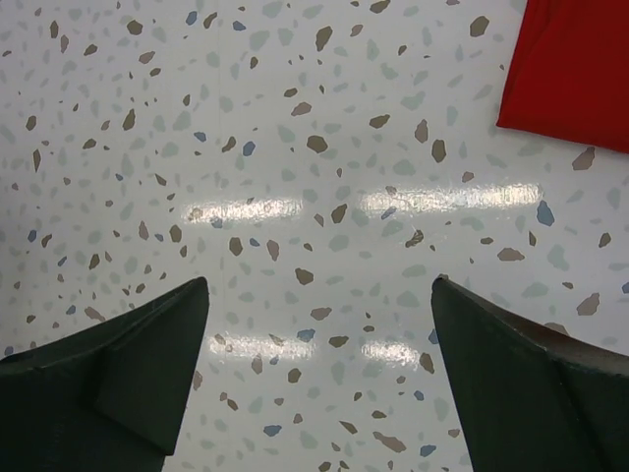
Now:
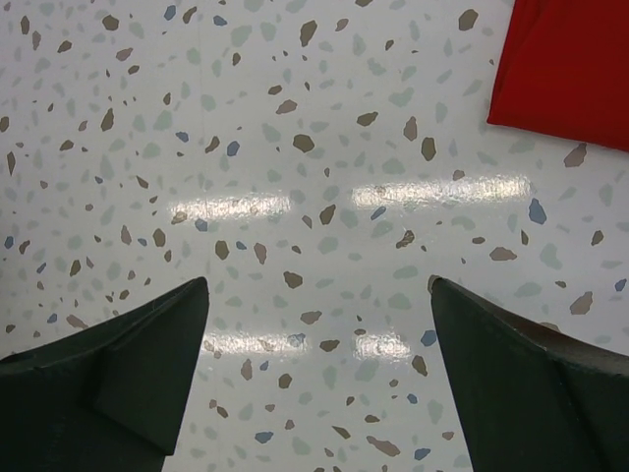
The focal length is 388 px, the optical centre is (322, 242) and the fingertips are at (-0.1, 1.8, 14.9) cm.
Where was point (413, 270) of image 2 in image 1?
[421, 269]
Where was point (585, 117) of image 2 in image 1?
[593, 121]
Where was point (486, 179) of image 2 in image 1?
[494, 181]
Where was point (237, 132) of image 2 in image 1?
[253, 132]
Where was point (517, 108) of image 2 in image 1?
[526, 112]
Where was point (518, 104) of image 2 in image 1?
[527, 108]
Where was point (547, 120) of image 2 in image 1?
[556, 124]
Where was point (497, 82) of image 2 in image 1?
[507, 86]
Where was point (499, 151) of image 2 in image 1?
[508, 154]
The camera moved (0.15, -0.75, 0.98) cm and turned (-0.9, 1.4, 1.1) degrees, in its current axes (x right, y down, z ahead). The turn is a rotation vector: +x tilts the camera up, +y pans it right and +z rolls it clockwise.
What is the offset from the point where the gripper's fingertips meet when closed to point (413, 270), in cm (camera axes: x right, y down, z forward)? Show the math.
Match in image 1: (421, 269)
Lens distortion: small
With the camera's turn undone = (421, 269) rotated by (0.9, -1.4, -1.1) degrees = (411, 261)
Parallax in y = 261 − 270 = -9 px, too small to triangulate
Depth by eye ≈ 33.9 cm
Right of the camera = (x − centre x) × depth / focal length = (413 − 322) × 33.9 / 388 = 8.0 cm
Down from the camera = (y − centre y) × depth / focal length = (270 − 242) × 33.9 / 388 = 2.4 cm
Offset = (right, down, depth) − fingertips = (8.0, 2.4, 33.9) − (-0.1, 1.8, 14.9) = (8.1, 0.6, 19.0) cm
Between the fingers? no
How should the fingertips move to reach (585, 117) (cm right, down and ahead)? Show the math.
Match in image 1: (593, 121)
Lens distortion: small
With the camera's turn undone = (593, 121) rotated by (0.9, -1.4, -1.1) degrees = (578, 111)
Parallax in x = 578 − 585 = -7 px, too small to triangulate
Depth by eye ≈ 29.0 cm
Right of the camera ≈ 20.0 cm
Down from the camera ≈ -9.5 cm
Offset = (right, down, depth) − fingertips = (20.0, -9.5, 29.0) − (-0.1, 1.8, 14.9) = (20.1, -11.3, 14.1) cm
Between the fingers? no
